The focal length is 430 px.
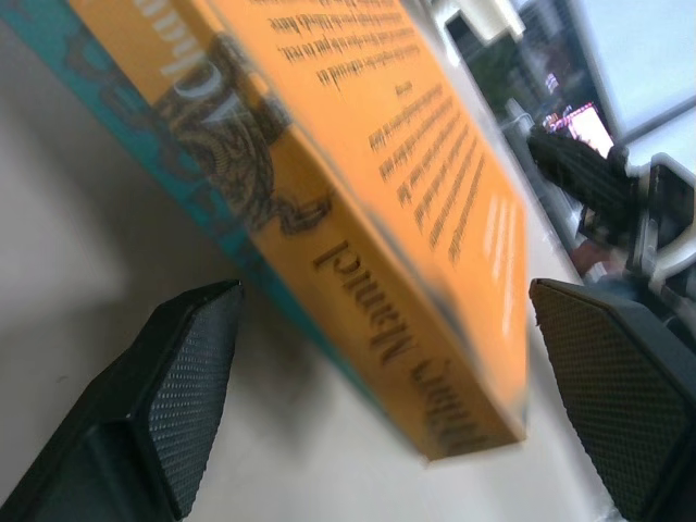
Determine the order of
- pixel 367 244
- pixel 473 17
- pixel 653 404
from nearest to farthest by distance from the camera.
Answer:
pixel 653 404
pixel 367 244
pixel 473 17

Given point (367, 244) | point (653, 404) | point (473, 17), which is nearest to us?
point (653, 404)

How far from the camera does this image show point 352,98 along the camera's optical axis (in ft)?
0.356

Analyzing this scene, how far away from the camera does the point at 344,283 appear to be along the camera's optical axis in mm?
92

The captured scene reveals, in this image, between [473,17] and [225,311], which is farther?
[473,17]

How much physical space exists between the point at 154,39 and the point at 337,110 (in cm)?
3.8

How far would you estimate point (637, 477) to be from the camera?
6.4 centimetres

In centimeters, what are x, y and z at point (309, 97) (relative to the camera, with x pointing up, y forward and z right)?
(3.3, 8.4, -0.8)

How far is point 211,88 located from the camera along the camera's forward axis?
0.243 feet

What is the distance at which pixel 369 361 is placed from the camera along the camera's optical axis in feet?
0.340

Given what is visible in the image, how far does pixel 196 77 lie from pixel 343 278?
4.7 centimetres

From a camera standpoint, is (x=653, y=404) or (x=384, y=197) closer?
(x=653, y=404)

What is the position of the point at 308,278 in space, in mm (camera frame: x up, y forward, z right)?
(-3, 94, -9)

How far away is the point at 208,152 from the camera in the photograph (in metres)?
0.082

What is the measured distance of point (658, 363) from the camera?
6.1cm

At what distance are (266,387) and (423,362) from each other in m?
0.041

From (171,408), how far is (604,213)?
0.814 feet

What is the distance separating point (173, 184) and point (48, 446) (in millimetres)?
60

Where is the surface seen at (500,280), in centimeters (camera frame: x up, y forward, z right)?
(-0.5, 15.0, 5.3)

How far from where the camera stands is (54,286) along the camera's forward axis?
0.084 m

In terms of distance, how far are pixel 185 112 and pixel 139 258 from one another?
0.038m

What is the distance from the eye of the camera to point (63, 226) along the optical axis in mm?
89
